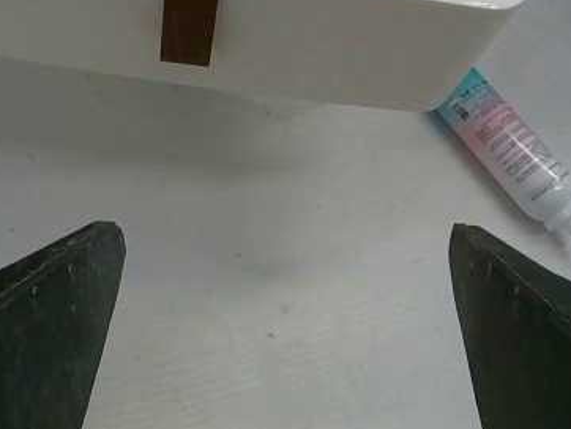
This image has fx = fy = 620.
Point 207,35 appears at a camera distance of 0.238 m.
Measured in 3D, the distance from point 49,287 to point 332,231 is 0.326 m.
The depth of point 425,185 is 0.465 m.
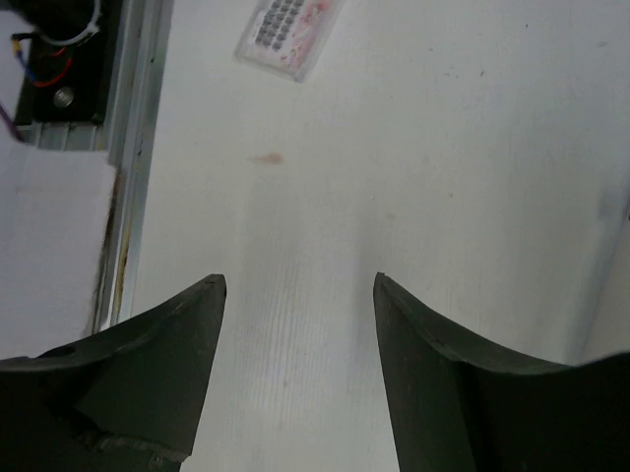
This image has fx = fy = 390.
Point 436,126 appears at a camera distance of 0.289 m.
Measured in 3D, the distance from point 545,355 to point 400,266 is 0.111 m.
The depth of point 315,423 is 0.273 m.
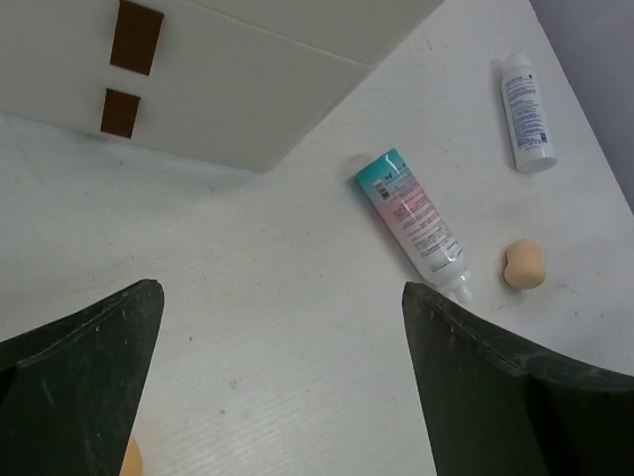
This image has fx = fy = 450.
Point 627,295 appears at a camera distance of 0.600 m.
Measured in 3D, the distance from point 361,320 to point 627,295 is 0.429 m.
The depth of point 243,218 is 0.356 m.
